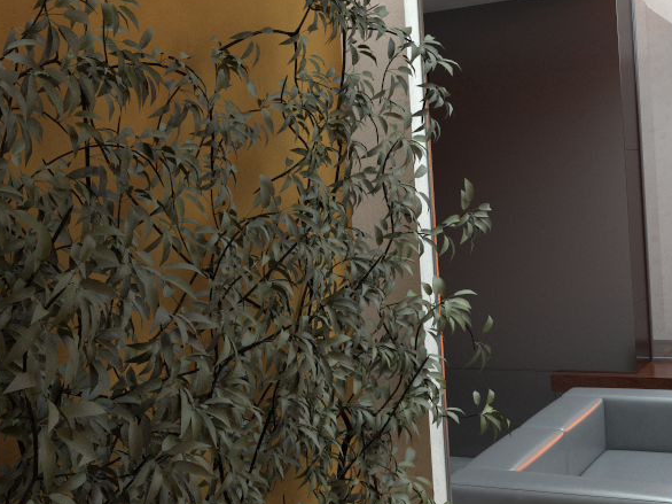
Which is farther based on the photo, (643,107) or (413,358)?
(643,107)

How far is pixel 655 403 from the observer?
532 centimetres

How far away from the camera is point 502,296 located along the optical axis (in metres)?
6.70

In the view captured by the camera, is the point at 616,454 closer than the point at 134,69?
No

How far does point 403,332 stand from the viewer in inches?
139

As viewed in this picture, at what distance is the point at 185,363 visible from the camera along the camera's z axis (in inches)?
78.8

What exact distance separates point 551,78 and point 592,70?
26 cm

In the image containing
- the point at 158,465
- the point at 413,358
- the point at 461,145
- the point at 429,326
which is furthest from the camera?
the point at 461,145

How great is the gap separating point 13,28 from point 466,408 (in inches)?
208

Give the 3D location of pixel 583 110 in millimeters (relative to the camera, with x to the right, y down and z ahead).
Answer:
(1542, -881, 6359)

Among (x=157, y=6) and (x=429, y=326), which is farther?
(x=429, y=326)

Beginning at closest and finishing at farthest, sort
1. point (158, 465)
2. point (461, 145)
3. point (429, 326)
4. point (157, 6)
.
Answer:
point (158, 465), point (157, 6), point (429, 326), point (461, 145)

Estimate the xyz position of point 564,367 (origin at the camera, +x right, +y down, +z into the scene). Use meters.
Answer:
(1.46, 0.74, 6.54)

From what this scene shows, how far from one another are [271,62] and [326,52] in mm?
372

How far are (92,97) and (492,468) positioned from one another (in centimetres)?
274

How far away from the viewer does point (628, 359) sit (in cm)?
635

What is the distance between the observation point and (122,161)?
6.33 ft

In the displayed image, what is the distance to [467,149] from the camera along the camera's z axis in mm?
6735

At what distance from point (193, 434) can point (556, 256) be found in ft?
16.2

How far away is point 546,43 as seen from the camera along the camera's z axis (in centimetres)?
643

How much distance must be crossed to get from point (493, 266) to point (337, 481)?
12.9 ft

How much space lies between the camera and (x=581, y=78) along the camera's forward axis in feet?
20.8

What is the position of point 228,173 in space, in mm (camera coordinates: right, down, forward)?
(-282, -205, 2663)
